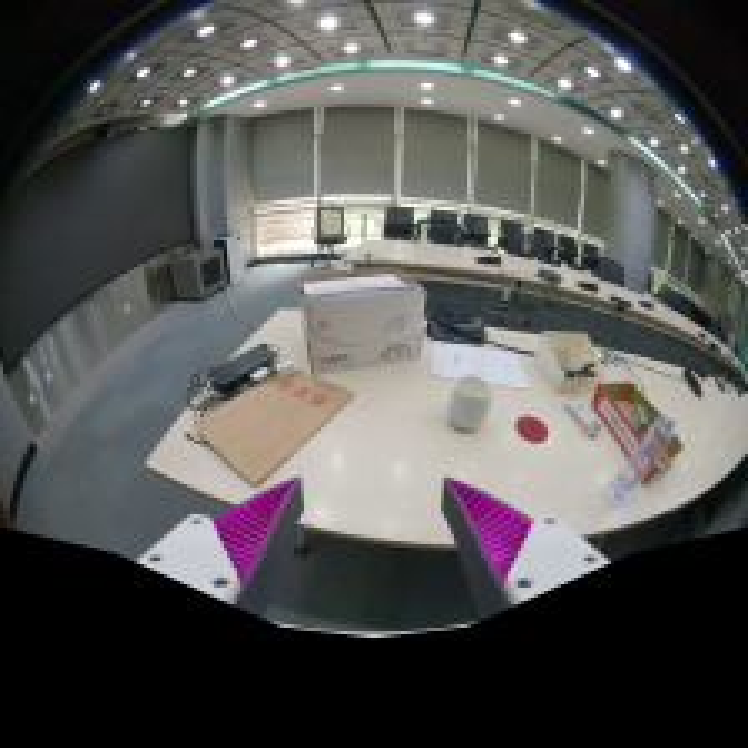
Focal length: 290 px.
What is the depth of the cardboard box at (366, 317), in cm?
77.1
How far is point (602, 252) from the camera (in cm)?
483.0
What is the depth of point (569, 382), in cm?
73.2
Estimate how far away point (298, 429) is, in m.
0.62
